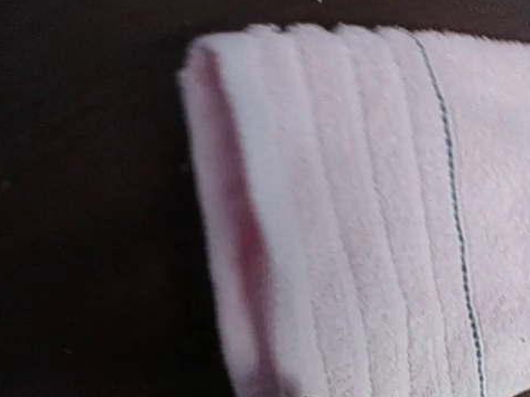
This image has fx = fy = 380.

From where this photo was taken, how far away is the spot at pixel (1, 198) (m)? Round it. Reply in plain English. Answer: The z-distance from the camera to the spot at pixel (1, 198) is 0.10 meters.
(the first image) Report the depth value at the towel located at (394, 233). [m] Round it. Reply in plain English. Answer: The image puts the towel located at (394, 233) at a depth of 0.12 meters.
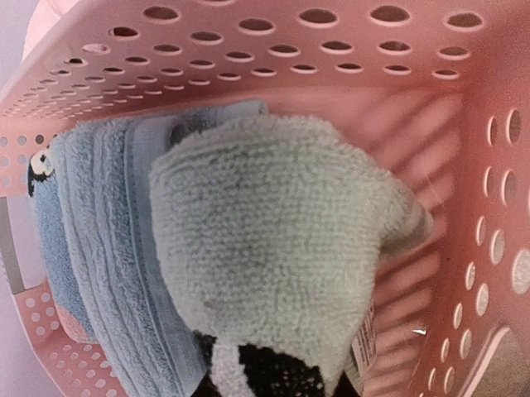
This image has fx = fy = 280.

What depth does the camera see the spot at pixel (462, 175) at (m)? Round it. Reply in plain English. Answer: From the lens, the spot at pixel (462, 175) is about 0.09 meters away.
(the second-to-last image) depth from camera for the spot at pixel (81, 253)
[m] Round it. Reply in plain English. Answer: Relative to the camera, the spot at pixel (81, 253) sits at a depth of 0.10 meters.
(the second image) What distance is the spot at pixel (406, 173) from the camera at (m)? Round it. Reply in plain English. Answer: The camera is separated from the spot at pixel (406, 173) by 0.10 meters.
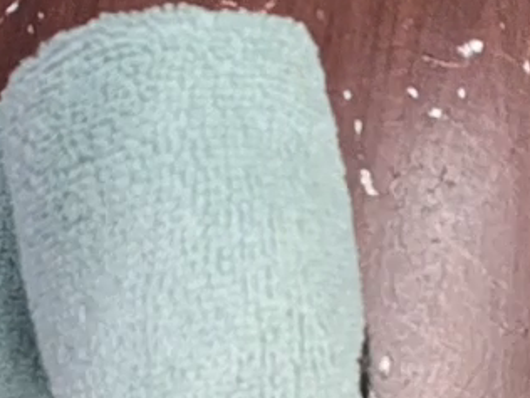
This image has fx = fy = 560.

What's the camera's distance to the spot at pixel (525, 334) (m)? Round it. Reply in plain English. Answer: In camera coordinates, the spot at pixel (525, 334) has a depth of 0.12 meters.
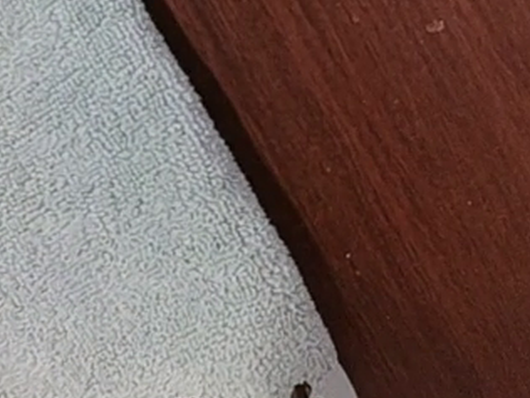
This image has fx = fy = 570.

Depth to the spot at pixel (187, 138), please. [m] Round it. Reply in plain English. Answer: The spot at pixel (187, 138) sits 0.14 meters from the camera.
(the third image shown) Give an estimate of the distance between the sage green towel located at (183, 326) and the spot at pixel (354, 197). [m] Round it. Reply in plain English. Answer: The spot at pixel (354, 197) lies at a distance from the sage green towel located at (183, 326) of about 0.06 meters.
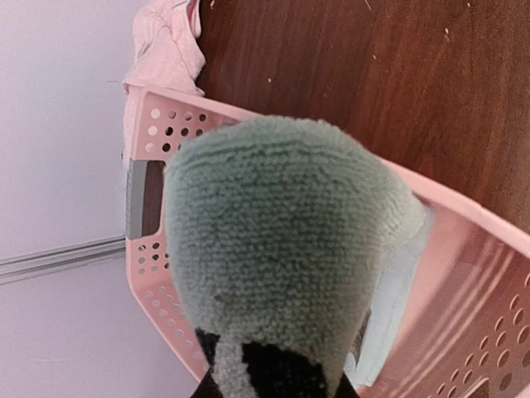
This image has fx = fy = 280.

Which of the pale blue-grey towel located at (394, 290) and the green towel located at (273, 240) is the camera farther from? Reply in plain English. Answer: Of the pale blue-grey towel located at (394, 290) and the green towel located at (273, 240), the one farther from the camera is the pale blue-grey towel.
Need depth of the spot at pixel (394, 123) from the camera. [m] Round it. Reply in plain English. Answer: From the viewpoint of this photo, the spot at pixel (394, 123) is 0.16 meters away.
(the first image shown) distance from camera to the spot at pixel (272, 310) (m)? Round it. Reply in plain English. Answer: The camera is separated from the spot at pixel (272, 310) by 0.11 meters.
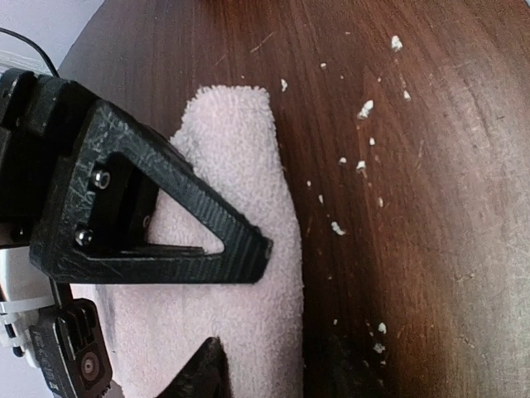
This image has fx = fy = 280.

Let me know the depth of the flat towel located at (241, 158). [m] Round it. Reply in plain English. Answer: Along the camera's viewing axis, the flat towel located at (241, 158) is 0.09 meters out.
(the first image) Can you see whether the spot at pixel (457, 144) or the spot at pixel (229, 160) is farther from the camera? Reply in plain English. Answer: Of the pair the spot at pixel (457, 144) and the spot at pixel (229, 160), the one farther out is the spot at pixel (457, 144).
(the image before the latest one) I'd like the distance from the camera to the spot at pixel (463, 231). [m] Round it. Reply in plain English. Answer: The spot at pixel (463, 231) lies at roughly 0.14 meters from the camera.
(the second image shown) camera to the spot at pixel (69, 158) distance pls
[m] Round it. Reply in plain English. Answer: The spot at pixel (69, 158) sits 0.09 meters from the camera.
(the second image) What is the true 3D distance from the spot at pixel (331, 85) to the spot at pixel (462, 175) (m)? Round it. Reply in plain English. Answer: The distance of the spot at pixel (331, 85) from the spot at pixel (462, 175) is about 0.06 meters.
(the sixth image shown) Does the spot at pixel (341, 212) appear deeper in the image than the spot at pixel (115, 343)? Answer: no
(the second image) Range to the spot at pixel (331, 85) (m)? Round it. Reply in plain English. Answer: From the lens, the spot at pixel (331, 85) is about 0.09 meters away.
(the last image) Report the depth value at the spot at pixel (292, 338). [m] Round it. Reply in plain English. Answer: From the lens, the spot at pixel (292, 338) is about 0.09 meters away.
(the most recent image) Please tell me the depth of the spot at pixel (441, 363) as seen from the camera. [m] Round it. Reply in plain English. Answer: The spot at pixel (441, 363) is at a depth of 0.07 meters.
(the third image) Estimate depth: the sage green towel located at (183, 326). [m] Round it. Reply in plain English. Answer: The sage green towel located at (183, 326) appears at a camera distance of 0.08 meters.
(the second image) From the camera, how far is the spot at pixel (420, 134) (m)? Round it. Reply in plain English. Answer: In camera coordinates, the spot at pixel (420, 134) has a depth of 0.09 meters.
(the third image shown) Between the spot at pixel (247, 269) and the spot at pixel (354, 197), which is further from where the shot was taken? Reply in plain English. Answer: Ranking the spot at pixel (354, 197) and the spot at pixel (247, 269) by depth, the farther comes out as the spot at pixel (354, 197).
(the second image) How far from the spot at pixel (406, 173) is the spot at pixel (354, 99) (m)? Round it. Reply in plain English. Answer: A string stretched from the spot at pixel (354, 99) to the spot at pixel (406, 173) would measure 0.03 meters.
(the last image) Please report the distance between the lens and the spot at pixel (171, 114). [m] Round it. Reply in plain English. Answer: From the lens, the spot at pixel (171, 114) is about 0.16 meters away.
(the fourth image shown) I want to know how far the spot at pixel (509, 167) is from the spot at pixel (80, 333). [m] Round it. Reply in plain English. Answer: Measured point to point, the spot at pixel (509, 167) and the spot at pixel (80, 333) are 0.12 meters apart.
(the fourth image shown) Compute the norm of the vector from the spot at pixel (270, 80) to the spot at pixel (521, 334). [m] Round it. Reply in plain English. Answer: In the real scene, the spot at pixel (270, 80) and the spot at pixel (521, 334) are separated by 0.10 meters, point to point.
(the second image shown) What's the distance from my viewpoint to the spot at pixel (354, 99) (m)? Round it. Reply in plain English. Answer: The spot at pixel (354, 99) lies at roughly 0.09 meters from the camera.
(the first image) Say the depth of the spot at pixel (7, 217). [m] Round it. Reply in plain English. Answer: The depth at the spot at pixel (7, 217) is 0.10 meters.
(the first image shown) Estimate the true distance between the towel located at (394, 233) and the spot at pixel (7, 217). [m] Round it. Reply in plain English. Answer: The straight-line distance between the towel located at (394, 233) and the spot at pixel (7, 217) is 0.12 meters.
